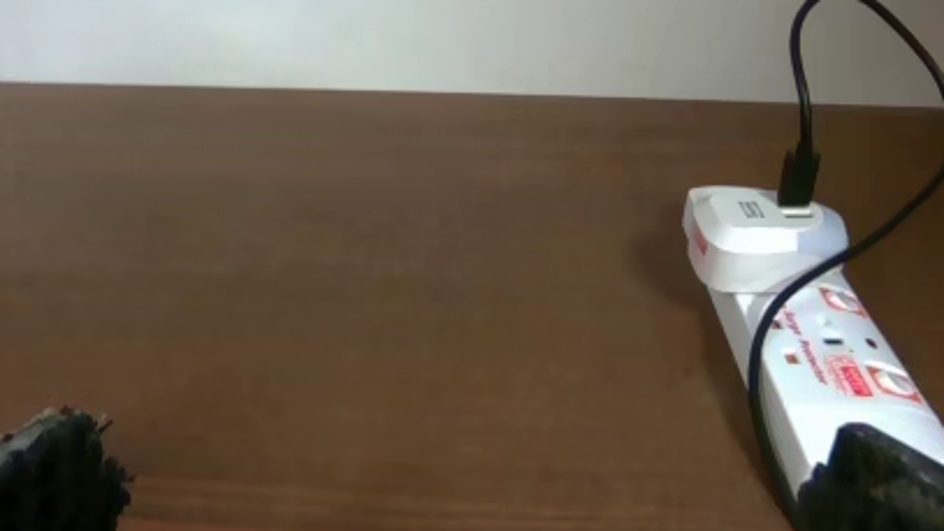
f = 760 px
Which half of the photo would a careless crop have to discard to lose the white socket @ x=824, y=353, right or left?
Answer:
Right.
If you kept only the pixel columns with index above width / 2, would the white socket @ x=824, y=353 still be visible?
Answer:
Yes.
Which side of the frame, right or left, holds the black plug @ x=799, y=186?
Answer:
Right.
